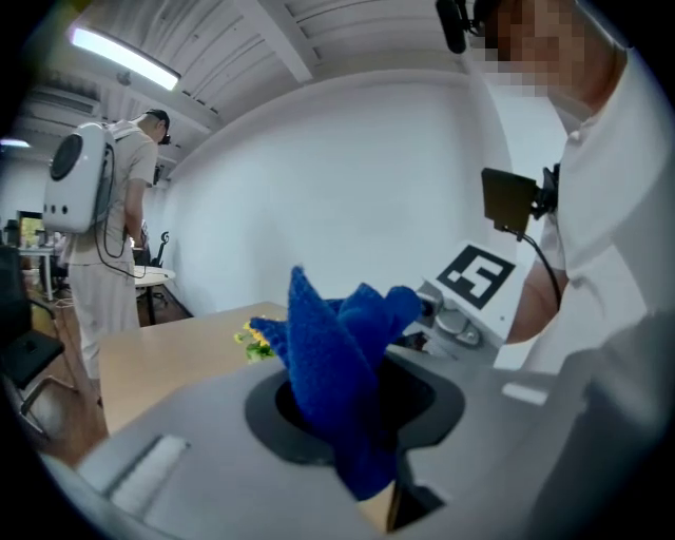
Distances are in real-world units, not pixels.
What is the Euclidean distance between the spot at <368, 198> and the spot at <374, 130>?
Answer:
about 18.7 inches
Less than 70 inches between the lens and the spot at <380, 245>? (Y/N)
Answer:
Y
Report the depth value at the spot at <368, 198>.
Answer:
about 32.4 inches
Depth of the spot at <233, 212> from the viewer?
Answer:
about 47.8 inches
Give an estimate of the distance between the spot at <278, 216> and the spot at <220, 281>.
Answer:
about 34.7 inches
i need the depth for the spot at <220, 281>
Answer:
about 50.8 inches
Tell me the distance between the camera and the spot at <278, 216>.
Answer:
about 40.8 inches
